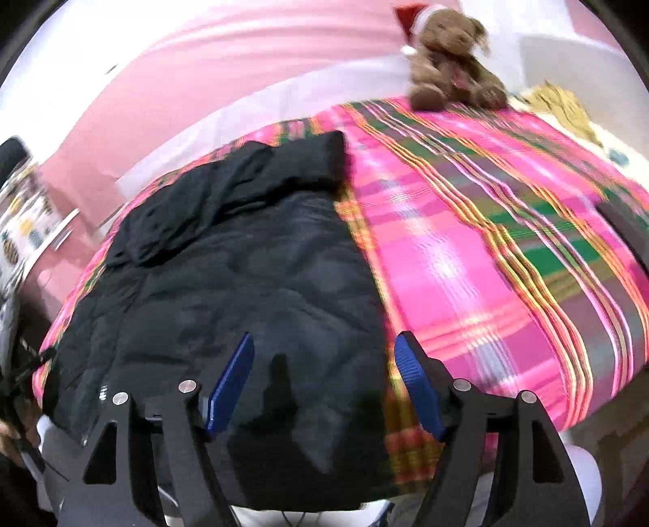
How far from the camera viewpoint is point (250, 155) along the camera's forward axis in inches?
13.20

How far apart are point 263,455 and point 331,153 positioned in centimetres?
35.1

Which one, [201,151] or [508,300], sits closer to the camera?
[508,300]

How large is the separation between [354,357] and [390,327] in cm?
4.9

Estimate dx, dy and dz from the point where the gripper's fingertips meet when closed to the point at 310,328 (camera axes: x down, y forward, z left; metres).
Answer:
(-0.003, 0.015, 0.008)

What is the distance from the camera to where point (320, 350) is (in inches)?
5.24

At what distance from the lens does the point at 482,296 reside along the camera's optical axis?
0.158m

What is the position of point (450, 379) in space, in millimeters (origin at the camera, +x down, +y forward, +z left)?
(38, 74, -46)

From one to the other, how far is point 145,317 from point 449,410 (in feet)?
0.825

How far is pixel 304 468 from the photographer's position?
0.292 feet

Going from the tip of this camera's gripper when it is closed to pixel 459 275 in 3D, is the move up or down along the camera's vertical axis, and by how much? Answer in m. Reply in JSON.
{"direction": "up", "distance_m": 0.034}

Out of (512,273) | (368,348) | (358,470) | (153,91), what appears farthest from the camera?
(153,91)

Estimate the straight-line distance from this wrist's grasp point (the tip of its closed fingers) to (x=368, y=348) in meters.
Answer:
0.025

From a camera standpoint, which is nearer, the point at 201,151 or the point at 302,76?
the point at 302,76

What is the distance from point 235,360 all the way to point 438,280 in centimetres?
15.9

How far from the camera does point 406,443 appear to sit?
0.344 ft

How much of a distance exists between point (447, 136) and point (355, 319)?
1.532 ft

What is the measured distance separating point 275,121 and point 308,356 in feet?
3.087

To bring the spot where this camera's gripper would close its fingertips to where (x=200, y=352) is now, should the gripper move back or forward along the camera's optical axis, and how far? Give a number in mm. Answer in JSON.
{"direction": "forward", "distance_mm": 34}

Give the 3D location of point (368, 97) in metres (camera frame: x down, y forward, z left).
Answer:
(-0.653, 0.758, -0.176)

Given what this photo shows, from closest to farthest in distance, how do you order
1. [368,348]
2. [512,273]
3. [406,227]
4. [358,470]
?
[358,470], [368,348], [512,273], [406,227]

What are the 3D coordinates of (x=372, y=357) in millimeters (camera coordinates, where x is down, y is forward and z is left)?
(46, 127, -27)

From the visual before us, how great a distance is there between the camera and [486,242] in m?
0.188

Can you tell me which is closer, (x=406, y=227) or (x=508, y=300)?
(x=508, y=300)

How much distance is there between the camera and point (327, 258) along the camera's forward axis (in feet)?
0.614

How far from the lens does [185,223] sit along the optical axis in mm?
297

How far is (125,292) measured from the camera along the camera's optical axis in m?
0.260
